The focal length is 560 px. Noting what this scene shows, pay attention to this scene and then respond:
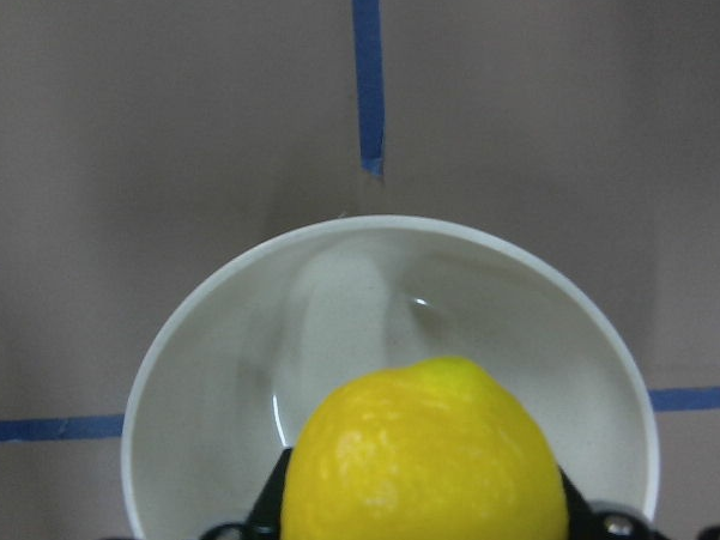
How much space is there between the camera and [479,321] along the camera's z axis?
0.221 m

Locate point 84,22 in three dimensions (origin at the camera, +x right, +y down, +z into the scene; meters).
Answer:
(-0.103, -0.092, 0.209)

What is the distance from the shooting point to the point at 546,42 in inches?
7.93

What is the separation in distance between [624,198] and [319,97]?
4.79 inches

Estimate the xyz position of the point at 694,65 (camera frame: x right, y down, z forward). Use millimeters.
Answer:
(122, -75, 200)

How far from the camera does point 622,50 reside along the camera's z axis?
201 mm

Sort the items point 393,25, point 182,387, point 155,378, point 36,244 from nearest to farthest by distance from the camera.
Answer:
point 155,378 < point 182,387 < point 393,25 < point 36,244

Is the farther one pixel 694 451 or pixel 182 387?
pixel 694 451

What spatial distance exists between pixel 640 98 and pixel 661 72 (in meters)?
0.012

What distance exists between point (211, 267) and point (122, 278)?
0.036 meters

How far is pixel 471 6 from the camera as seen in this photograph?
7.90 inches

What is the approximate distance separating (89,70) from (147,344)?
4.28 inches

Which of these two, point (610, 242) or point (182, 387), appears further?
point (610, 242)

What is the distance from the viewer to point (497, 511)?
0.118 m

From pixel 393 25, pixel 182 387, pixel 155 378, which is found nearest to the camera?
pixel 155 378

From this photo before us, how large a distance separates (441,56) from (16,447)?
239mm

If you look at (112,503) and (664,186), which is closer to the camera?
(664,186)

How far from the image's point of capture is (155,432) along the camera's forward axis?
0.171 meters

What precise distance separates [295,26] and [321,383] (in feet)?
0.449

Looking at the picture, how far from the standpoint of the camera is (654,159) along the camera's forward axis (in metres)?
0.207

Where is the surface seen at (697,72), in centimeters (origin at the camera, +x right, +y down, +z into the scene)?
(12.3, -7.2, 20.0)

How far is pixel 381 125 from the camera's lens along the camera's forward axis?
210mm

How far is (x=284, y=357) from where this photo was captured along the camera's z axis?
0.221m
